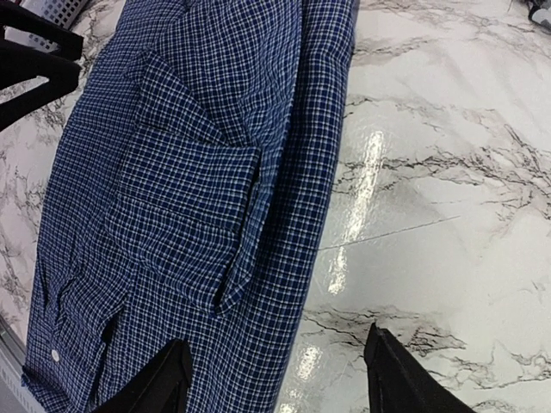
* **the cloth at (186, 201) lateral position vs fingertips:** left 53 mm
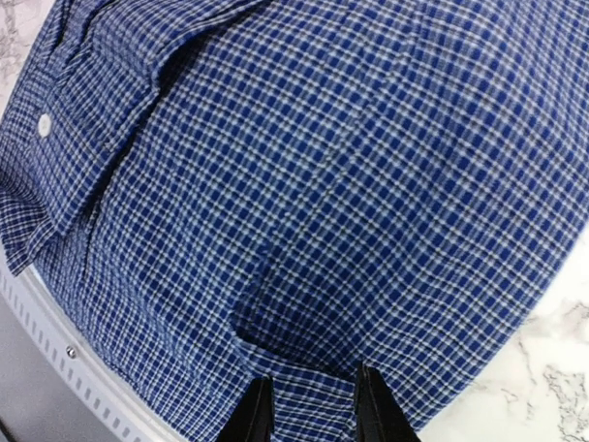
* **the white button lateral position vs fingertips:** left 143 mm
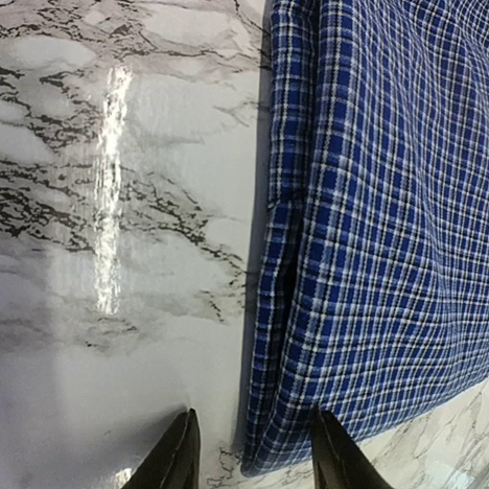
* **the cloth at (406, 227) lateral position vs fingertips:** right 50 mm
